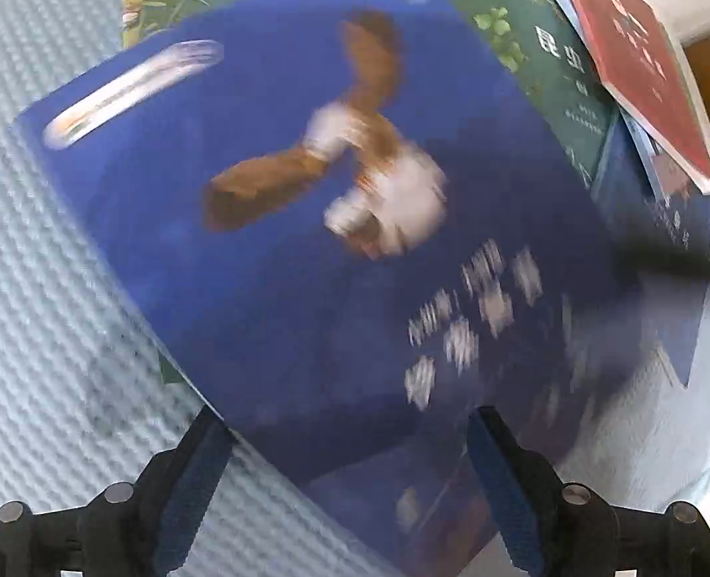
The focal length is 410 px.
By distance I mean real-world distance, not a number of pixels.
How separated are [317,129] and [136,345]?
0.090 m

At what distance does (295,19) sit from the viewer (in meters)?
0.127

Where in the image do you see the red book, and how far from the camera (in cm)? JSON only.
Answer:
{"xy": [644, 61], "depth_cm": 21.5}

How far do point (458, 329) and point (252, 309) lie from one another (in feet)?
0.241

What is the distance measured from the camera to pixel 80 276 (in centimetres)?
10.7

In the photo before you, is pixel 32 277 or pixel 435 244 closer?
pixel 32 277

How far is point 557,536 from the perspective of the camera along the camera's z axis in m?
0.061

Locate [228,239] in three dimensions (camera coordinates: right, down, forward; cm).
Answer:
(-3.7, -1.5, 11.6)

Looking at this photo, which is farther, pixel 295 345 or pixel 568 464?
pixel 568 464

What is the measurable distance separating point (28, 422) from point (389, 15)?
20.1 centimetres

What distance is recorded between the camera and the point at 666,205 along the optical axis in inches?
8.27

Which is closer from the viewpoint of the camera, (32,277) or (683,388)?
(32,277)

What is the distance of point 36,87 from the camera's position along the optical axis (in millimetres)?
104

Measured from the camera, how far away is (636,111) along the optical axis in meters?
0.191

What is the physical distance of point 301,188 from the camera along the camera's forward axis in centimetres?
12.4

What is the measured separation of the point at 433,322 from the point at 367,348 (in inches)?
1.03

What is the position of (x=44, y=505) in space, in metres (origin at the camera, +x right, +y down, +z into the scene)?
(-0.106, 0.072, 0.094)

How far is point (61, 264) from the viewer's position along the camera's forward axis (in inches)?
4.14
